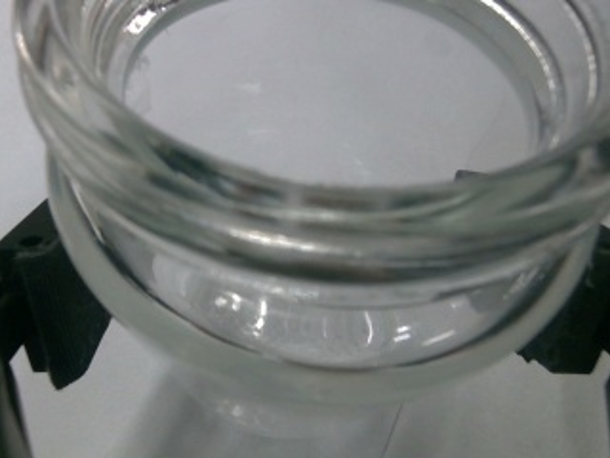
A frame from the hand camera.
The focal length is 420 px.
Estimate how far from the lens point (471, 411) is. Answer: 14.0 cm, roughly.
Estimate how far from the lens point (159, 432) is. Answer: 12.4 cm, roughly.
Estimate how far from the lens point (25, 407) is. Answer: 12.3 cm, roughly.
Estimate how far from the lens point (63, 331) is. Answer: 7.5 cm, roughly.
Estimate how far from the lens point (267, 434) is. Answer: 11.5 cm, roughly.
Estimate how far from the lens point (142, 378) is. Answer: 13.2 cm, roughly.
